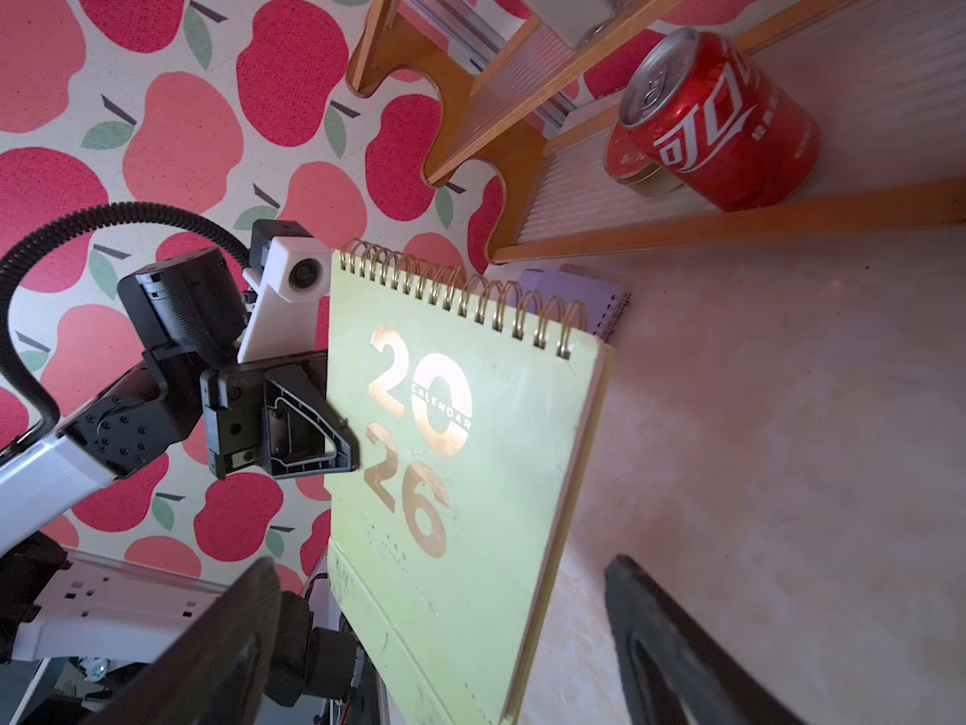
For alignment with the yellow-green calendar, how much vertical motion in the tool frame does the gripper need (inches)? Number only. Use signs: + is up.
0.4
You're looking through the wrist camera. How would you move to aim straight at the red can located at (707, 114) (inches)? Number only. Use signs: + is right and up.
5.9, 3.8
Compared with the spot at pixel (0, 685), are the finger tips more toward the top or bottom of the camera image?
top
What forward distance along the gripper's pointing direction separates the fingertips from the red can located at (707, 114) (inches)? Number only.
7.9
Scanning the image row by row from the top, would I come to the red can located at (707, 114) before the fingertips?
yes
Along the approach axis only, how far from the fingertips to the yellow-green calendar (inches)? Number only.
2.2
